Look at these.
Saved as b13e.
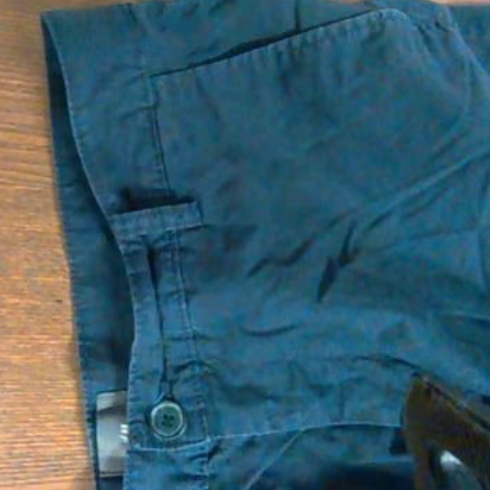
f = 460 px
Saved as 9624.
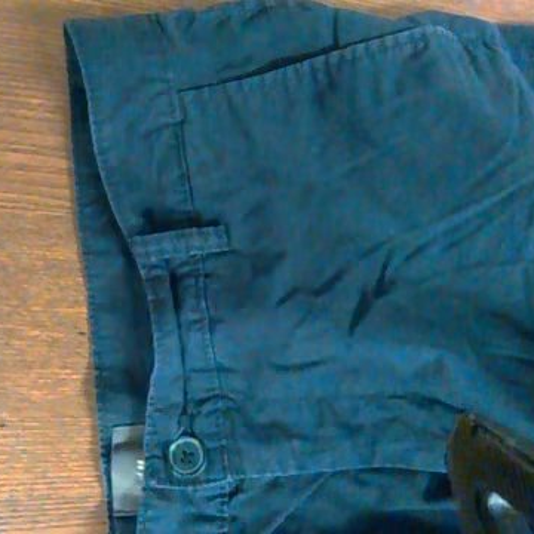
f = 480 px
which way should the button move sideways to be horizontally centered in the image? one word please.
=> right
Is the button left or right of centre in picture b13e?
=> left
